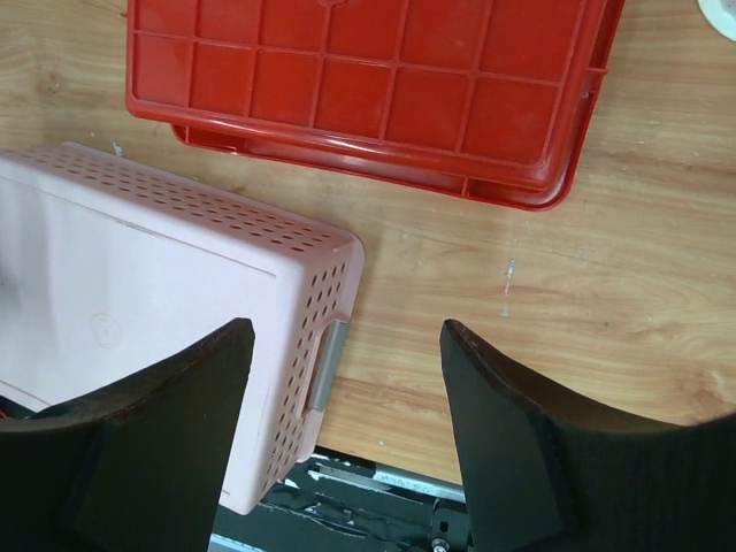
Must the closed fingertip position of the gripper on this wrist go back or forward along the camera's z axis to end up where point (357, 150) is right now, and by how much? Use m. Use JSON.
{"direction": "forward", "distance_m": 0.091}

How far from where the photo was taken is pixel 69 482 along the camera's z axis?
0.058 meters

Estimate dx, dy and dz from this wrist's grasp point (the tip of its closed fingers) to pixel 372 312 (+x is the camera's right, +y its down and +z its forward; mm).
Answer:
(12, 10, 190)

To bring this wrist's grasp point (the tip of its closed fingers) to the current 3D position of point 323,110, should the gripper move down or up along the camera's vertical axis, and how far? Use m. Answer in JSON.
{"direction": "up", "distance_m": 0.107}

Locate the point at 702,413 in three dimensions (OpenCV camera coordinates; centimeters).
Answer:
(22.0, 9.1, 28.9)

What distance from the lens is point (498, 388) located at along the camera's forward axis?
9.1cm

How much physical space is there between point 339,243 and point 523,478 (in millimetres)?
239

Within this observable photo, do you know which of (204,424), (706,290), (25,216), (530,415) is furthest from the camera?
(25,216)

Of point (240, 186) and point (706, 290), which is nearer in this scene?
point (706, 290)

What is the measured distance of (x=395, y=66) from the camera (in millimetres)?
225

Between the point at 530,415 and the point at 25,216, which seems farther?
the point at 25,216

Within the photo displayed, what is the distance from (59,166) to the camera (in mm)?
312

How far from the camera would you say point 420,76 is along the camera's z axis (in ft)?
0.732

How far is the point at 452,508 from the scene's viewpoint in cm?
35.3

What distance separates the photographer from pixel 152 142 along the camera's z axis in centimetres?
36.2

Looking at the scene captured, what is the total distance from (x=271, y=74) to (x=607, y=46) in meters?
0.189

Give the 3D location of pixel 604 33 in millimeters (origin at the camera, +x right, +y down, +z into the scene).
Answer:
(132, -132, 245)

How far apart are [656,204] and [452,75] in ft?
0.509

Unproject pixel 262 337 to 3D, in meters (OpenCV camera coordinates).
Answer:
(-0.062, 0.039, 0.273)

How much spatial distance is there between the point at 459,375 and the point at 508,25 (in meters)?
0.171

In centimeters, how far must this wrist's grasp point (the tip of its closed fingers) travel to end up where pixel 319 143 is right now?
13.3

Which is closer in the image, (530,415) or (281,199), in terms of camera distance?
(530,415)

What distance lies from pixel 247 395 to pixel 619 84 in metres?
0.296

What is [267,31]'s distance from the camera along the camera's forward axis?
0.788 ft

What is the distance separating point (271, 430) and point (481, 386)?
0.224 meters

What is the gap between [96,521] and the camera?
6.6 cm

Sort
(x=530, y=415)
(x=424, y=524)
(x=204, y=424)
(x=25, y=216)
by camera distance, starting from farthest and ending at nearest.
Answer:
1. (x=424, y=524)
2. (x=25, y=216)
3. (x=204, y=424)
4. (x=530, y=415)
